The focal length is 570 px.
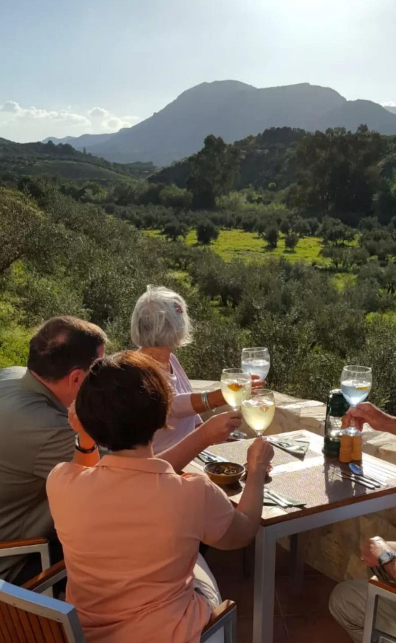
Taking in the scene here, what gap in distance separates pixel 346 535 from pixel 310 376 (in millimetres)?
4171

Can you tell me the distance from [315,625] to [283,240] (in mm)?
30209

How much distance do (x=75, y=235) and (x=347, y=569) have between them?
1428 cm

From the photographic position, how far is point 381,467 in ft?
6.66

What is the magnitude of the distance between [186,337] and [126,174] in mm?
70875

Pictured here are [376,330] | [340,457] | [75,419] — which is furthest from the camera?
[376,330]

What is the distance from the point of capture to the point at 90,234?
1969 centimetres

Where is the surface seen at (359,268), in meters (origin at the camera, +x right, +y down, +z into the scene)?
(6.27, -2.06, 22.20)

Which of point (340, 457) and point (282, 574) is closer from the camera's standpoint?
point (340, 457)

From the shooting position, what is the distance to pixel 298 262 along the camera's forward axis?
20.1 meters

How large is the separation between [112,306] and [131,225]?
18.9 metres

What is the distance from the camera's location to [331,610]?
1874 millimetres

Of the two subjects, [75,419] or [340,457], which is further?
[340,457]

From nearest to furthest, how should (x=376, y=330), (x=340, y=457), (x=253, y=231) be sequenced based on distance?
1. (x=340, y=457)
2. (x=376, y=330)
3. (x=253, y=231)

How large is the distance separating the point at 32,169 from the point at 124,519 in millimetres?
49631

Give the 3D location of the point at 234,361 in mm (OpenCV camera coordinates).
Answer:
(452, 496, 7020)

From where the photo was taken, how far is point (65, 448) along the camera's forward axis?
5.74 ft

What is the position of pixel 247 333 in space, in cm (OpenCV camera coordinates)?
(78, 19, 903)

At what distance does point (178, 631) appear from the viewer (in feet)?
4.20

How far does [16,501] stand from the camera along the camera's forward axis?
184 centimetres

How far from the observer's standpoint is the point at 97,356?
6.43 ft

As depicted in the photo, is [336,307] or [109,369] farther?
[336,307]

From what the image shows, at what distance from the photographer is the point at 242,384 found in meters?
1.84
